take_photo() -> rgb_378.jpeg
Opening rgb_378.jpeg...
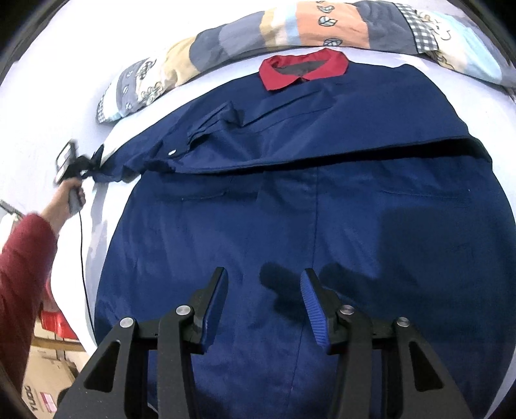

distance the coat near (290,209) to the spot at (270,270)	5.7 cm.
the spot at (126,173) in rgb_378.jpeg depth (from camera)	30.3 cm.
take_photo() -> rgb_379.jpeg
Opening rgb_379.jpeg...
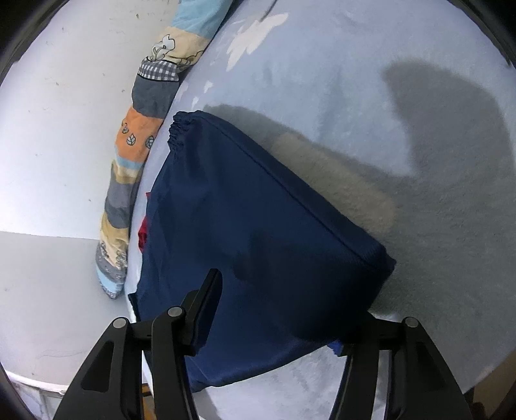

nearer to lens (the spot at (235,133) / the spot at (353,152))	The spot at (353,152).
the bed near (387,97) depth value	8.0 cm.
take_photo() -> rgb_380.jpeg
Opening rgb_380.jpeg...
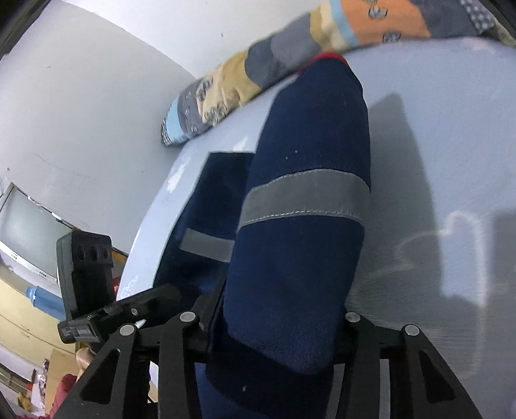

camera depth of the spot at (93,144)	68.5 cm.
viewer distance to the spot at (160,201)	72.9 cm.
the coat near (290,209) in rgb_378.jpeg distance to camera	17.7 cm.
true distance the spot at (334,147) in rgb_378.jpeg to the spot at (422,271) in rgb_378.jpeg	13.9 cm.
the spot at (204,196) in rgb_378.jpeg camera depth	22.3 cm.
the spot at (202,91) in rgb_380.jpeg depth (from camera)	65.7 cm.
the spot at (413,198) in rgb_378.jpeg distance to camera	13.9 cm.
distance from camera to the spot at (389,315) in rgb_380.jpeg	11.8 cm.
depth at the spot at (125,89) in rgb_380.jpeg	78.5 cm.
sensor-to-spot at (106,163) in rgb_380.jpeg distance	72.8 cm.
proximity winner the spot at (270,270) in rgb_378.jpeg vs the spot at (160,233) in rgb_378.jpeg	The spot at (270,270) in rgb_378.jpeg.
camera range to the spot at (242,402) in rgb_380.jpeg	5.9 cm.
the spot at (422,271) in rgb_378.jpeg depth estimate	11.4 cm.
